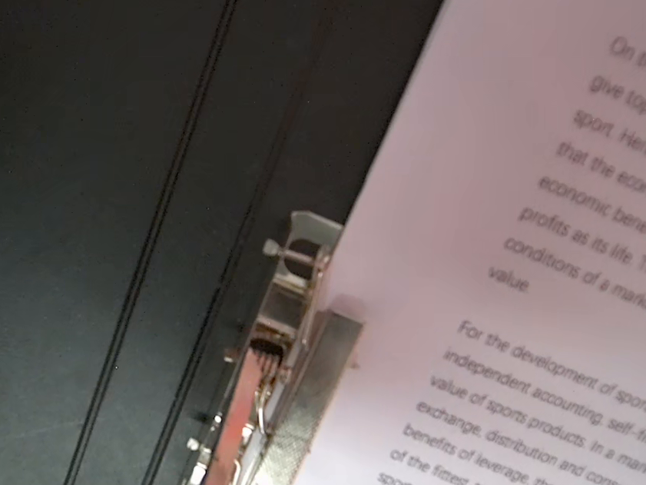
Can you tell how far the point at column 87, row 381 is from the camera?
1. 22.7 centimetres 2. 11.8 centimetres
2
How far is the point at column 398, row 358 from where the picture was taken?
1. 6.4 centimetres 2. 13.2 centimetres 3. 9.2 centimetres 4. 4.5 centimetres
2
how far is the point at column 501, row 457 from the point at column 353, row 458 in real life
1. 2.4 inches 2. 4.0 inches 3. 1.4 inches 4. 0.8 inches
3
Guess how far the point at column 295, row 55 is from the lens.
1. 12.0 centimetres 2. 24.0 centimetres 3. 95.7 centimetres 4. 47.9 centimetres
1
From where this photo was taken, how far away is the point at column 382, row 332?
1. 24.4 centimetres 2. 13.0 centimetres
2
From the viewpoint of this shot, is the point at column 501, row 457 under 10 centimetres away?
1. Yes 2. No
2
